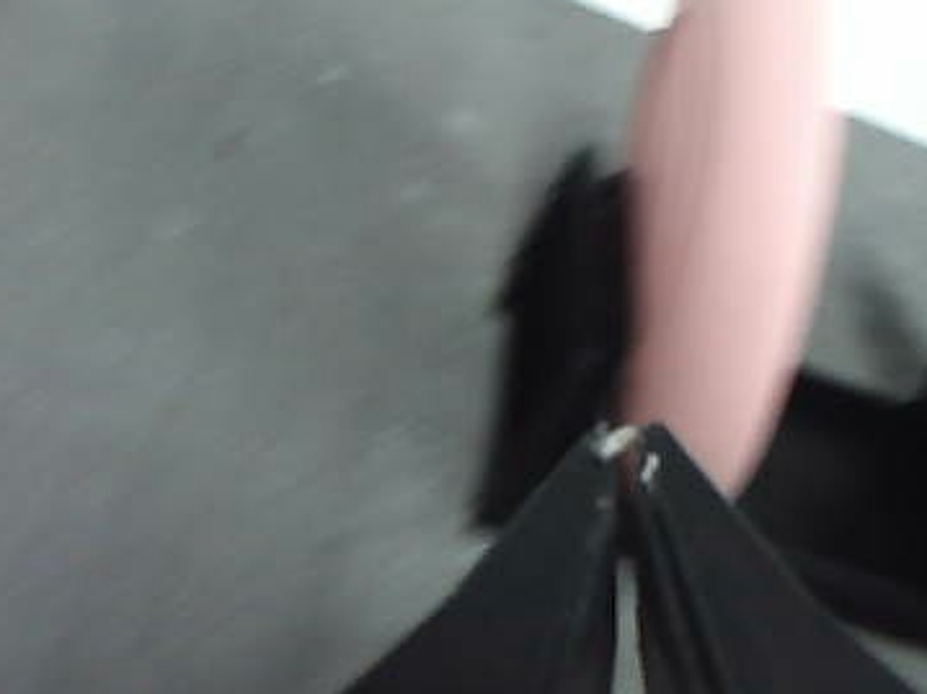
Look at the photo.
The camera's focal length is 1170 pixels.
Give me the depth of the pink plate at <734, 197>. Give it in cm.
29.3 cm.

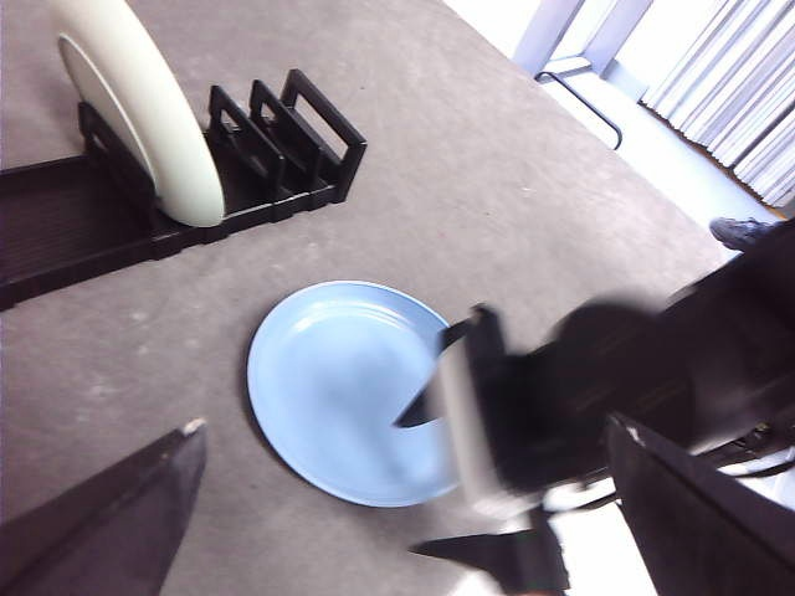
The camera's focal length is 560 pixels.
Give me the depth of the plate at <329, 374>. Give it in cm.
46.3 cm.

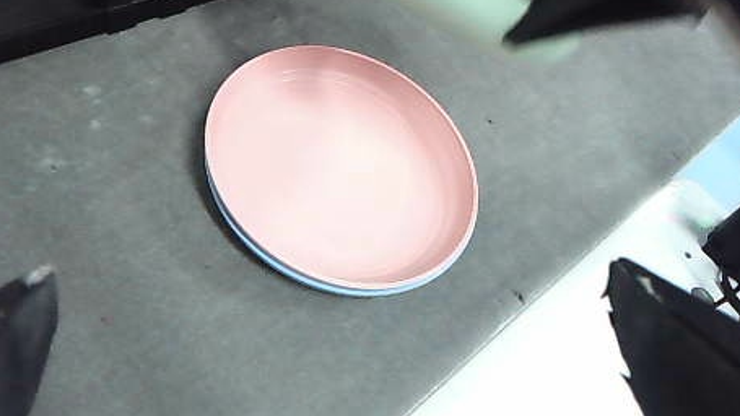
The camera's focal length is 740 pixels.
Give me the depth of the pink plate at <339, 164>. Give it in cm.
54.3 cm.

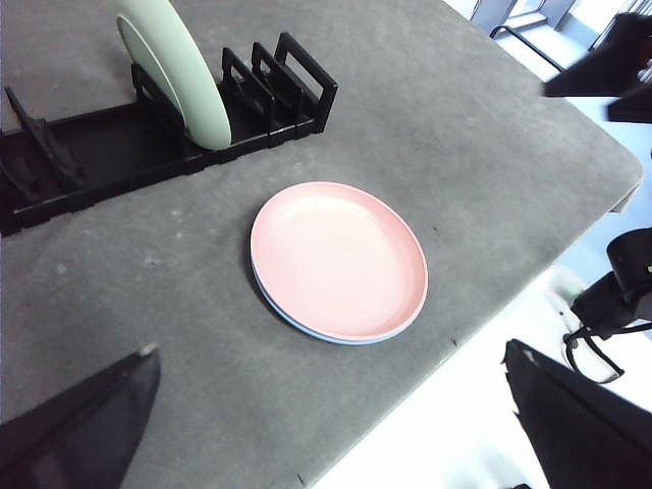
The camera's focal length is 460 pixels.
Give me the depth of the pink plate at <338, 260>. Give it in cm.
52.5 cm.

